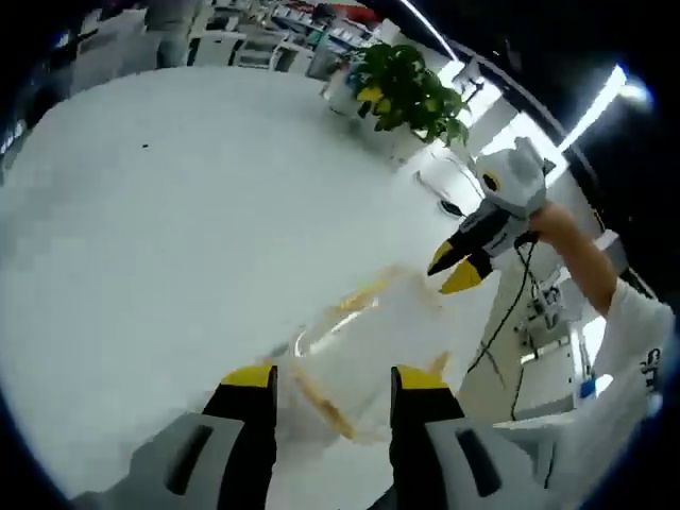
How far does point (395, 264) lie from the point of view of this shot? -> It's about 14.2 in away.
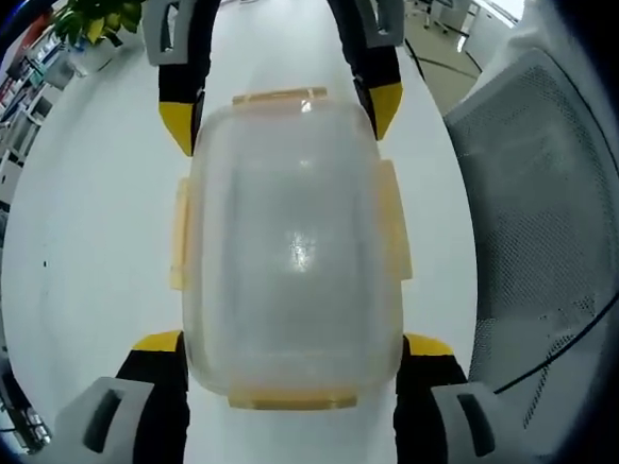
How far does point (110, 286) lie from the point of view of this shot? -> It's about 6.5 in away.
